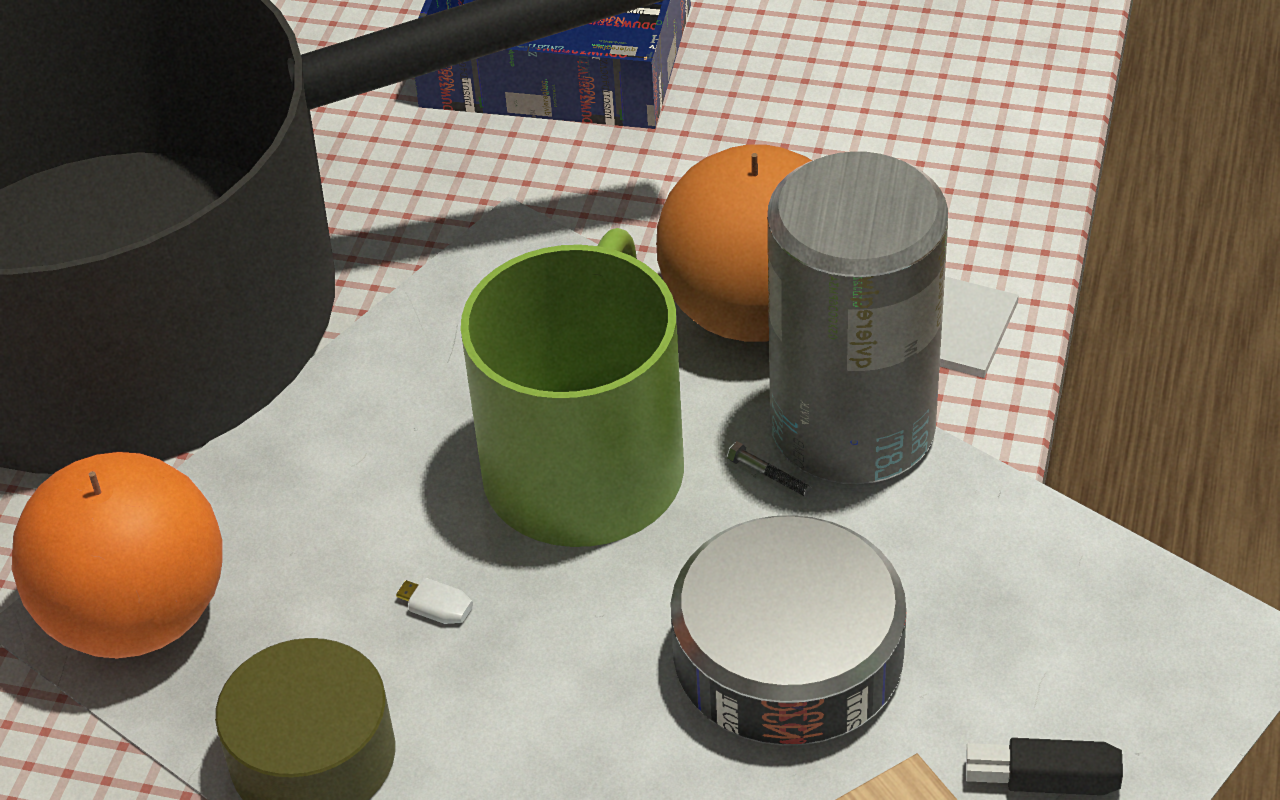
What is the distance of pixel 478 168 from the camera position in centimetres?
110.5

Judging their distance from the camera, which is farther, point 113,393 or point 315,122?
point 315,122

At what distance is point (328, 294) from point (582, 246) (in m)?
0.146

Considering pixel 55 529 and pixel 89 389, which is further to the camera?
pixel 89 389

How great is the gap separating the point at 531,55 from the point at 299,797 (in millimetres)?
388

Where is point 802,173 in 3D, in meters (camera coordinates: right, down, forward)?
(0.060, -0.084, 0.908)

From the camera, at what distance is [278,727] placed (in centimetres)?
86.0

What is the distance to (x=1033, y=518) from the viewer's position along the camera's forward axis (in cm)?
94.9

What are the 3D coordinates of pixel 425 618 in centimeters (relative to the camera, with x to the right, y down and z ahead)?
(-8.1, 8.3, 92.9)

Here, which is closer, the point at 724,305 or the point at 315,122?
the point at 724,305

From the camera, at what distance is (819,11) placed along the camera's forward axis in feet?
3.838

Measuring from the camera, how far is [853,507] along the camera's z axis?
3.139 feet

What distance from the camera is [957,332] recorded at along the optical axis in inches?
39.92

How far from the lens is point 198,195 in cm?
109.3

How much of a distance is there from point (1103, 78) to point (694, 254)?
0.259m

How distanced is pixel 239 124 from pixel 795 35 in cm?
26.6

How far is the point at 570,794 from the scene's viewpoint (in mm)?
872
